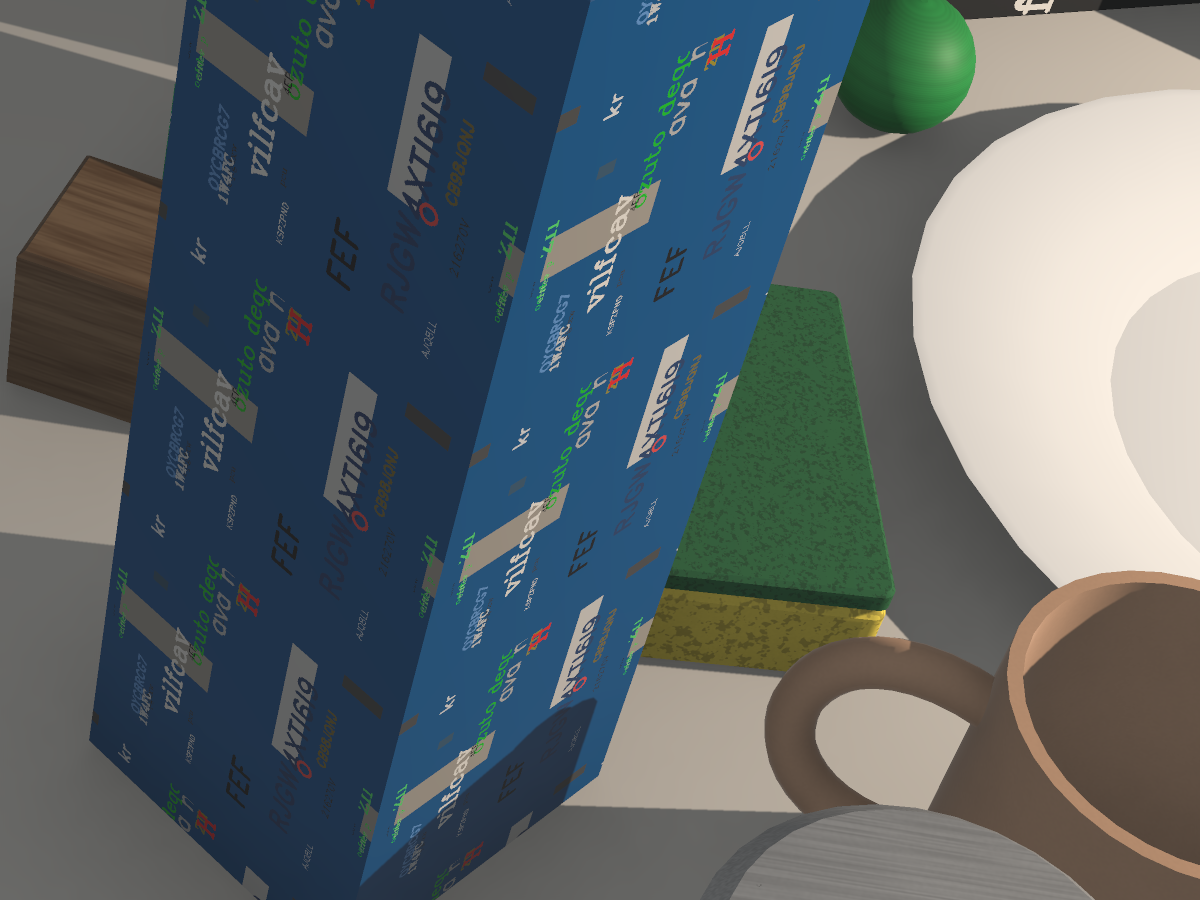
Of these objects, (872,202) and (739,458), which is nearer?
(739,458)

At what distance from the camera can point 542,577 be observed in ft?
1.425

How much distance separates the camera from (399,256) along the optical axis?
1.229 ft

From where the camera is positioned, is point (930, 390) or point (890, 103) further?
point (890, 103)

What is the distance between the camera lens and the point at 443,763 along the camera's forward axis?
1.482 ft

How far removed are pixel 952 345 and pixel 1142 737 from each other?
137 millimetres

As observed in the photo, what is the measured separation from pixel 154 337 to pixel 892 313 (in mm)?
272

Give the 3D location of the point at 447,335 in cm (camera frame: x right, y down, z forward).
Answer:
(-2.2, -1.7, 37.5)

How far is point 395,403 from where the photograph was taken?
1.280 feet

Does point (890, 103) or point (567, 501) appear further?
point (890, 103)

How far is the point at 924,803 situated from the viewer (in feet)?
1.766

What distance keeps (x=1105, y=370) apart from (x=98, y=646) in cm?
27.0

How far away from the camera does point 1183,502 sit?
620 mm

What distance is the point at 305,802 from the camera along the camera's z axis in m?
0.457

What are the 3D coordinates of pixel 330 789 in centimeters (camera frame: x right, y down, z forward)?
(-4.7, 5.9, 45.0)

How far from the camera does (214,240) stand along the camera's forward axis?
40.4cm

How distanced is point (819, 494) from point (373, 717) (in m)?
0.156
